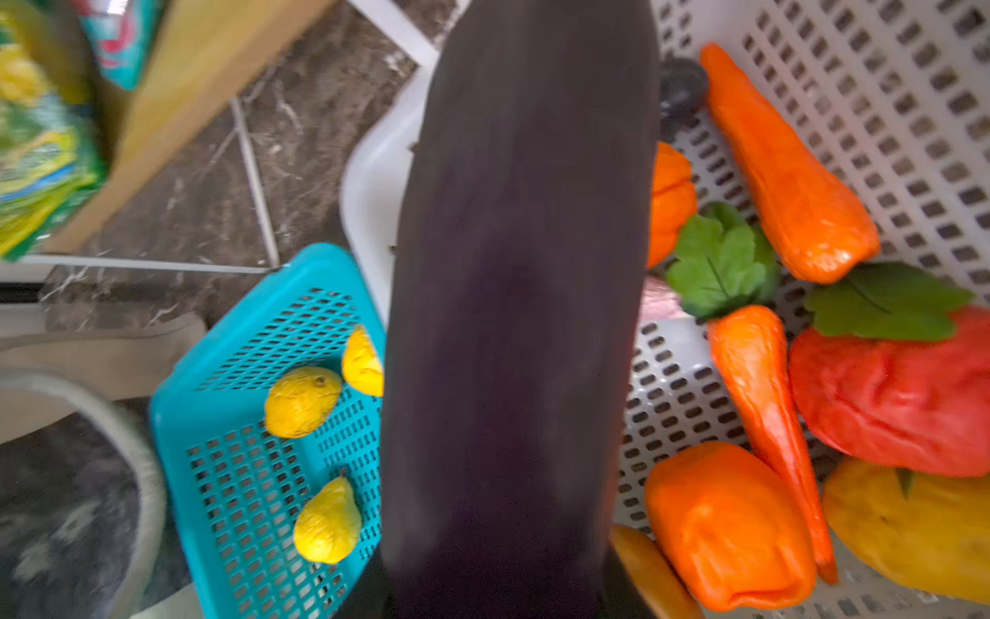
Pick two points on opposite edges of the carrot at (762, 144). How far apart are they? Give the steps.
Actual span ≈ 13.8 cm
Edge pixels: (701, 51), (848, 272)
Span in the image = √((848 - 701)² + (272 - 51)²) = 265 px
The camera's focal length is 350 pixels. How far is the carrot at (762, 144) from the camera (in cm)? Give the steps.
Distance = focal length · actual span / span in the image = 350 · 13.8 / 265 = 18.2 cm
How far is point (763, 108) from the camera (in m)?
0.185
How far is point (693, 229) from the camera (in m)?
0.184
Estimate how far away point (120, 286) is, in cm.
51.0
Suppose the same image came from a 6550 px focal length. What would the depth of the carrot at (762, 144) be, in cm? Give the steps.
Distance = focal length · actual span / span in the image = 6550 · 13.8 / 265 = 341.1 cm
